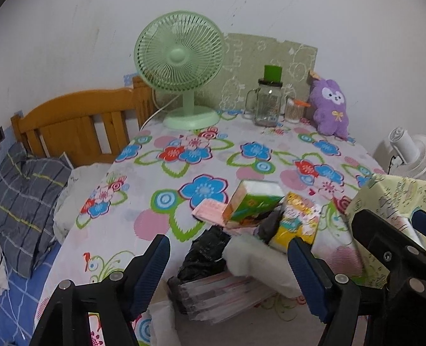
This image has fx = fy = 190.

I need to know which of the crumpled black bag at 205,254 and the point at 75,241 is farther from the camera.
point at 75,241
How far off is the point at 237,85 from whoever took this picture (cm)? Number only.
62.2
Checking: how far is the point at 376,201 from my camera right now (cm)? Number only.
18.7
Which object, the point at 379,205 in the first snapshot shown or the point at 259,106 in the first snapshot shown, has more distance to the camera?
point at 259,106 in the first snapshot shown
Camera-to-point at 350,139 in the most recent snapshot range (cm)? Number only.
54.1
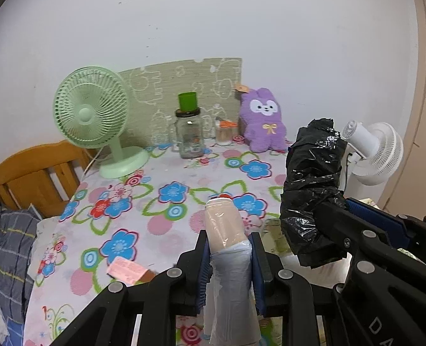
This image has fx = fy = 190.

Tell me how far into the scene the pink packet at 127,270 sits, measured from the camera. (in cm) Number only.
26.5
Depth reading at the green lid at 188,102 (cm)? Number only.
49.3
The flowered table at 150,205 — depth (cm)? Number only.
40.7
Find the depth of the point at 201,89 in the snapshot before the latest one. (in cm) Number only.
63.9
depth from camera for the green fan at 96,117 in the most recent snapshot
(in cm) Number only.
38.3
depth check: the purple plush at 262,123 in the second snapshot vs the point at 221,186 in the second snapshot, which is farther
purple plush at 262,123 in the second snapshot
